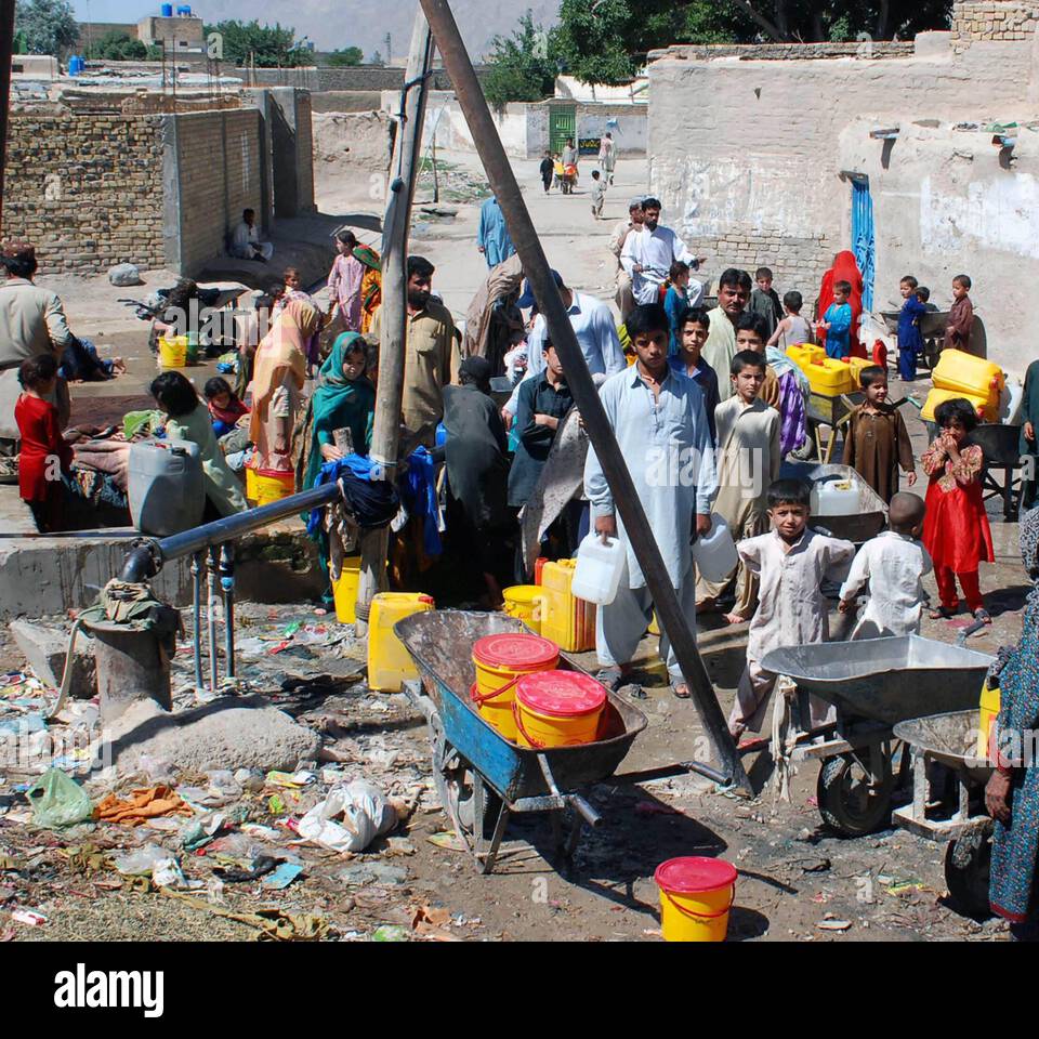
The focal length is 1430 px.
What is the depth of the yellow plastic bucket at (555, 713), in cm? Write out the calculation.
Edge pixels: (513, 705), (607, 705)
True span: about 33.3 cm
Span in the image = 607 - 513 = 94 px
Depth = focal length * true span / span in the image = 1430 * 33.3 / 94 = 506.6 cm
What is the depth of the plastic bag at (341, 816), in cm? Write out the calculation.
Edge pixels: (317, 846), (379, 787)
True span: about 32.8 cm
Span in the image = sqrt((379 - 317)^2 + (846 - 787)^2) = 86 px
Depth = focal length * true span / span in the image = 1430 * 32.8 / 86 = 545.4 cm
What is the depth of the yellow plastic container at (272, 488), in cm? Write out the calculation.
Edge pixels: (245, 486), (295, 486)
True span: about 30.9 cm
Span in the image = 295 - 245 = 50 px
Depth = focal length * true span / span in the image = 1430 * 30.9 / 50 = 883.7 cm
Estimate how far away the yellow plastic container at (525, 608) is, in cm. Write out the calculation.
Edge pixels: (534, 584), (534, 631)
True span: about 25.6 cm
Span in the image = 631 - 584 = 47 px
Depth = focal length * true span / span in the image = 1430 * 25.6 / 47 = 778.9 cm
